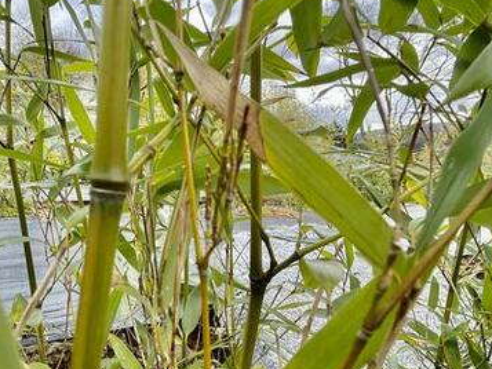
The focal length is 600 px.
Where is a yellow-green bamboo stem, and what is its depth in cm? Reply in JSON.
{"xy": [105, 175], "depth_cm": 24.0}
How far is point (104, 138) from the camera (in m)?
0.242
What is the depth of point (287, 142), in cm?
27.5
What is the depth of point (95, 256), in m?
0.241
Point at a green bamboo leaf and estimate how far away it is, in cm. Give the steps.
Position in the image: (295, 164)
Edge pixels: (171, 37), (386, 249)
Span in the image = sqrt((386 - 171)^2 + (249 - 37)^2) = 302 px
Real span ≈ 13.7 cm
Distance from the camera = focal length * real span / span in the image = 600 * 13.7 / 302 = 27.2 cm
